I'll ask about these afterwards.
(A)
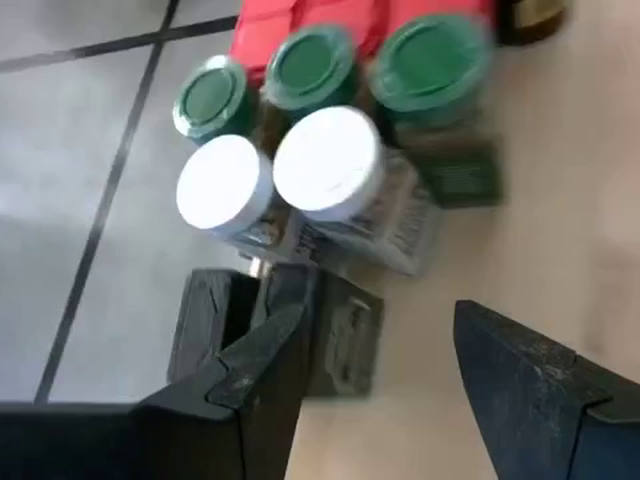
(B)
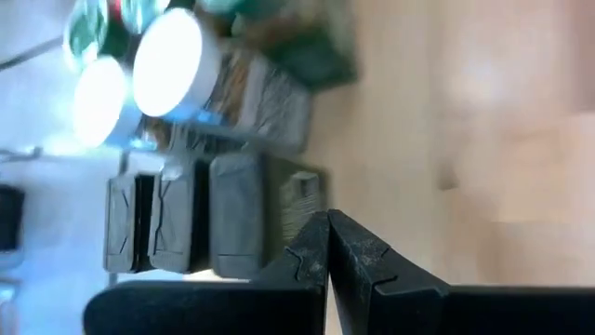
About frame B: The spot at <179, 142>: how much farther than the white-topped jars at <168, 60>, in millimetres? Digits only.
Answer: 49
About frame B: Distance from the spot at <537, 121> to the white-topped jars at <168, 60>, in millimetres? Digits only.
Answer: 209
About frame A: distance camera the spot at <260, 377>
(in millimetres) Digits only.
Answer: 66
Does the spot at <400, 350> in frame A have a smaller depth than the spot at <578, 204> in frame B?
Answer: no
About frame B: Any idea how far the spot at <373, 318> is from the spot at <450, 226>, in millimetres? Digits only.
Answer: 161
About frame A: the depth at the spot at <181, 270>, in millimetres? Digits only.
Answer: 1347
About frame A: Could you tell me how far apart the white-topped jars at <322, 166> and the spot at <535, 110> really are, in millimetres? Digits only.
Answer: 147
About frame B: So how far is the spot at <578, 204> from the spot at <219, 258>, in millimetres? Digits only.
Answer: 198
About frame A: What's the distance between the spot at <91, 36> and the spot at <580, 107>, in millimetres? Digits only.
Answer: 2291
